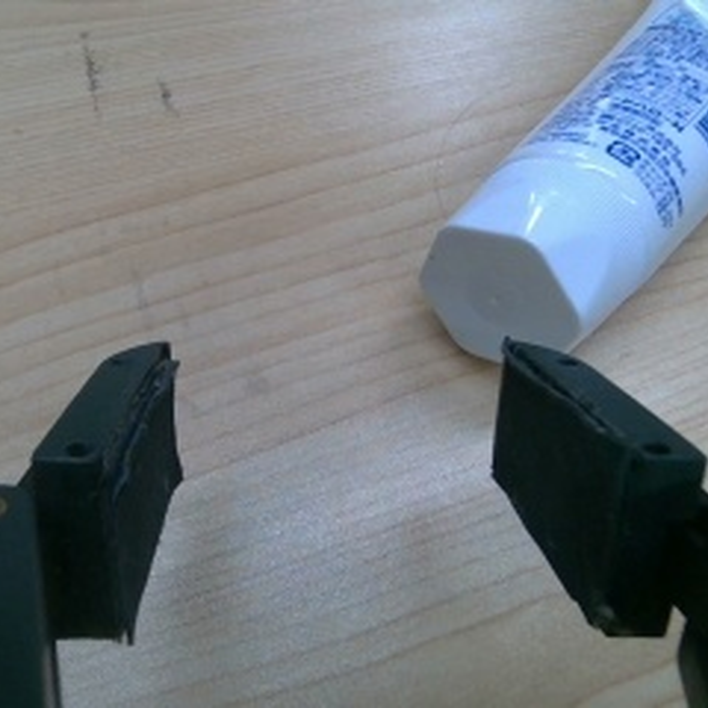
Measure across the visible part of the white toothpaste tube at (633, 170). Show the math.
Actual size ~ 3.9 cm
Edges: (565, 101), (689, 228)
Size in the image = sqrt((689 - 565)**2 + (228 - 101)**2) = 177 px
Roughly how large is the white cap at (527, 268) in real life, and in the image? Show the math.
Actual size ~ 4.4 cm
Edges: (457, 338), (618, 178)
Size in the image = sqrt((618 - 457)**2 + (338 - 178)**2) = 227 px
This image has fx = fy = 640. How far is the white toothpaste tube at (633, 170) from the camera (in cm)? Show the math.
Distance from the camera = focal length * actual size / size in the image = 640 * 3.9 / 177 = 14.1 cm
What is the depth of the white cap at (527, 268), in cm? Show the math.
Distance from the camera = focal length * actual size / size in the image = 640 * 4.4 / 227 = 12.4 cm
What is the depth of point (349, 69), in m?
0.200
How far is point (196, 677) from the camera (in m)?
0.119
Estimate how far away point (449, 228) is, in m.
0.126
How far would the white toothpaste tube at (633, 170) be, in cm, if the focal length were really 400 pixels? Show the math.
Distance from the camera = focal length * actual size / size in the image = 400 * 3.9 / 177 = 8.8 cm
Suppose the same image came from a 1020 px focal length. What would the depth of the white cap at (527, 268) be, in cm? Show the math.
Distance from the camera = focal length * actual size / size in the image = 1020 * 4.4 / 227 = 19.8 cm
